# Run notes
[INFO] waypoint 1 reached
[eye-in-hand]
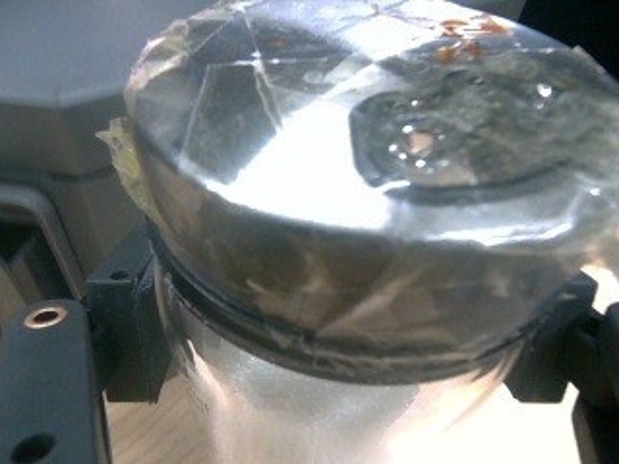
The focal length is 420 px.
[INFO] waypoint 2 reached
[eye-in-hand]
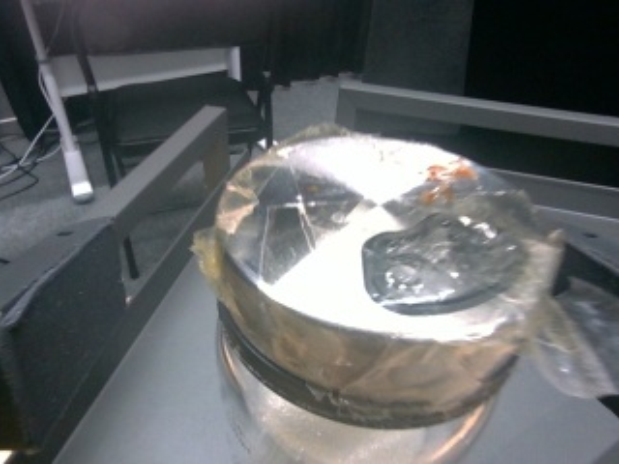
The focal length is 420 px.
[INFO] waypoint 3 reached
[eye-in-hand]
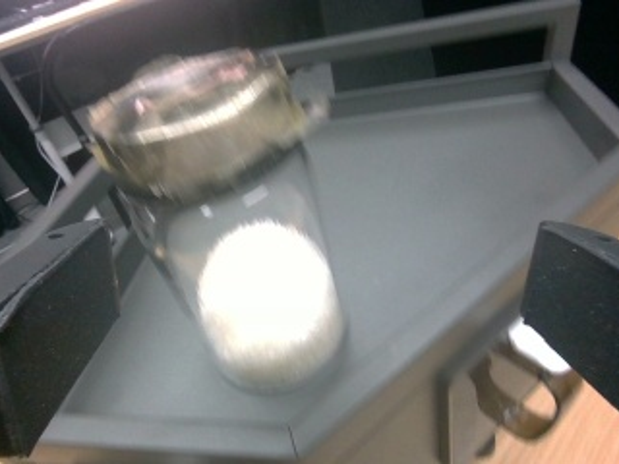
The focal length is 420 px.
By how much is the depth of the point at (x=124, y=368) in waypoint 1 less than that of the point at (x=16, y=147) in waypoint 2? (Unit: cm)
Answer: 212.2 cm
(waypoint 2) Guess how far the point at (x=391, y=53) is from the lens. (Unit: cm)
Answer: 117.0 cm
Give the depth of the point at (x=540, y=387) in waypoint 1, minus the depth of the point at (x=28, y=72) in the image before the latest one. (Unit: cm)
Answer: -201.7 cm
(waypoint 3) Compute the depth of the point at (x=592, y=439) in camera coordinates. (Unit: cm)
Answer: 21.4 cm
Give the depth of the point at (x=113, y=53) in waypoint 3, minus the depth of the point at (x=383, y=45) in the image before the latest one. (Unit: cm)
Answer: 51.0 cm
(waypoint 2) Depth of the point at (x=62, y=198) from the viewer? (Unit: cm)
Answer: 187.5 cm
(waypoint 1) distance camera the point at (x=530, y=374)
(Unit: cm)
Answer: 8.4 cm
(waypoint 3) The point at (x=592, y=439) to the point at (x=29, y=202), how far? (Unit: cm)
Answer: 283.3 cm
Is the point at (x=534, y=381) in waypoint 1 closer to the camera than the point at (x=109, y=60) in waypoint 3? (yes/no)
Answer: Yes
